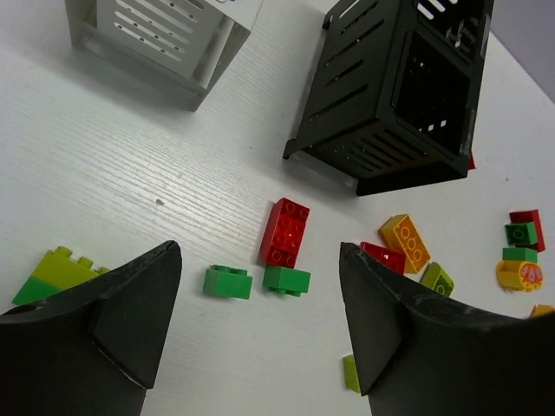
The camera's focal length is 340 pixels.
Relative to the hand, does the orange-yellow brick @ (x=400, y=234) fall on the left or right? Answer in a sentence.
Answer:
Relative to the end effector, the orange-yellow brick @ (x=400, y=234) falls on the right.
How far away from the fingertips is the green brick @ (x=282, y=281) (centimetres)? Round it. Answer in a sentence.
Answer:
The green brick @ (x=282, y=281) is located 16 centimetres from the end effector's fingertips.
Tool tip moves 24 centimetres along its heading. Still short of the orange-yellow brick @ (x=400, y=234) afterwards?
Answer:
No
